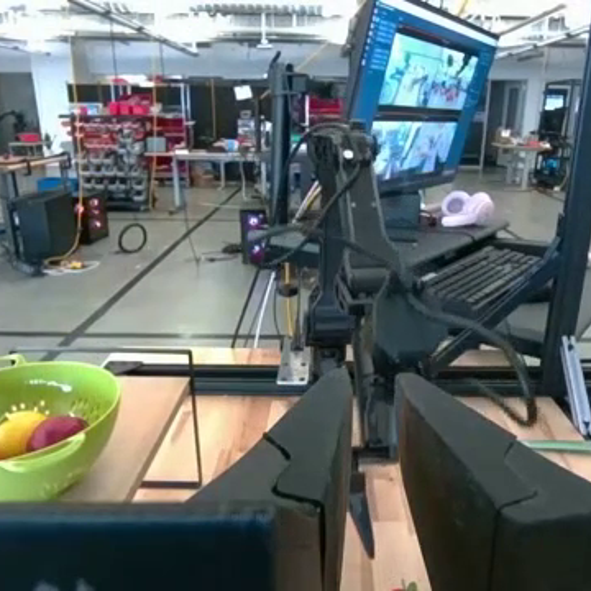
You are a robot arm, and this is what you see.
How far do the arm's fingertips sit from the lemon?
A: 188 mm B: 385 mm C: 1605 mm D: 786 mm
B: 385 mm
